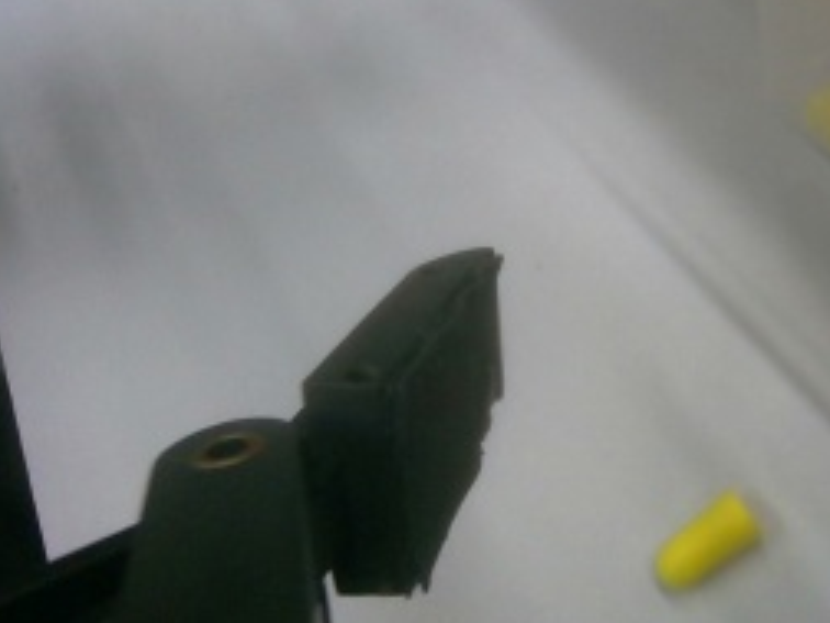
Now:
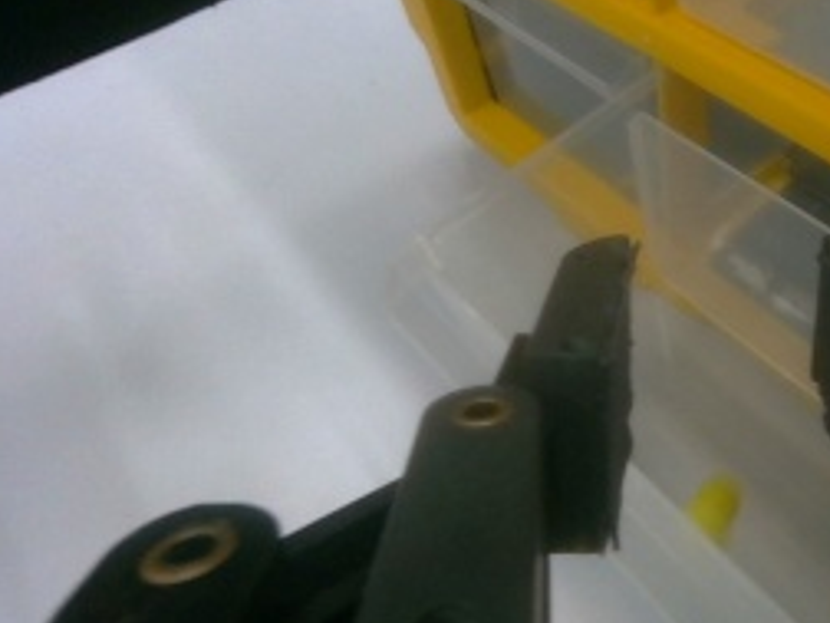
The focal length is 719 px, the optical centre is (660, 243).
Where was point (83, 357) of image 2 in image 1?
[289, 60]
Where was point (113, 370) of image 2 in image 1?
[319, 72]
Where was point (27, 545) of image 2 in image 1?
[261, 214]
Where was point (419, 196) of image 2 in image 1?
out of view
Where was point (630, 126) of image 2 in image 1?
out of view
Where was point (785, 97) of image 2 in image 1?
out of view
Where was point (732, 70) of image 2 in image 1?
out of view
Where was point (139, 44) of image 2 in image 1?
out of view
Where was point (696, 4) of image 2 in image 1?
out of view
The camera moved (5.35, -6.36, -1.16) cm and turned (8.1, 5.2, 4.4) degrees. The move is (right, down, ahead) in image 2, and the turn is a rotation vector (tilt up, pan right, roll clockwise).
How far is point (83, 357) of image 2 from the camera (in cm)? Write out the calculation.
Match in image 1: (289, 60)
Lens distortion: small
With the camera's turn undone = (289, 60) rotated by (-8.1, -5.2, -4.4) degrees = (202, 190)
Parallax in y = 190 − 357 = -167 px
Pixels from centre = 190 − 243 = -53 px
Depth = (focal length × move down − pixels from centre × move ahead) ÷ parallax = (719 × (-6.36) − (-53) × (-1.16)) ÷ (-167) = (-4572.84 − 61.48) ÷ (-167) = -4634.32 ÷ (-167) = 27.8 cm
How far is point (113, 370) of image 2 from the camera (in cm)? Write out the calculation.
Match in image 1: (319, 72)
Lens distortion: small
With the camera's turn undone = (319, 72) rotated by (-8.1, -5.2, -4.4) degrees = (235, 200)
Parallax in y = 200 − 370 = -170 px
Pixels from centre = 200 − 243 = -43 px
Depth = (focal length × move down − pixels from centre × move ahead) ÷ parallax = (719 × (-6.36) − (-43) × (-1.16)) ÷ (-170) = (-4572.84 − 49.88) ÷ (-170) = -4622.72 ÷ (-170) = 27.2 cm
